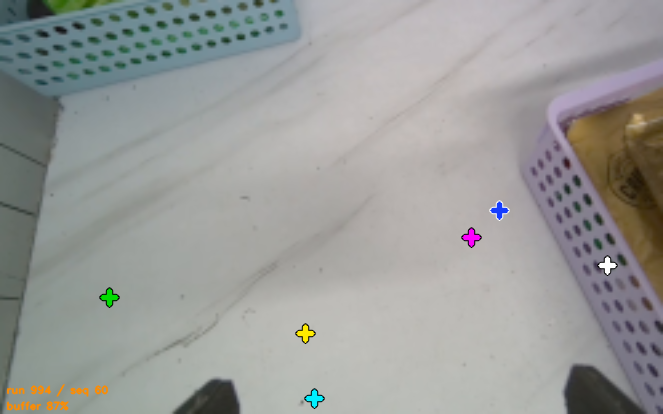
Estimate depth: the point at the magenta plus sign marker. 28.1 centimeters.
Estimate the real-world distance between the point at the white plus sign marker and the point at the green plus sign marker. 39.3 centimeters.
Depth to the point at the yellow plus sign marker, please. 27.7 centimeters.
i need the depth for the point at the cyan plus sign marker 26.2 centimeters.
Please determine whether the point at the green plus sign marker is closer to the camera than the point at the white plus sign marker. No.
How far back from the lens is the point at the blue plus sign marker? 28.4 centimeters.
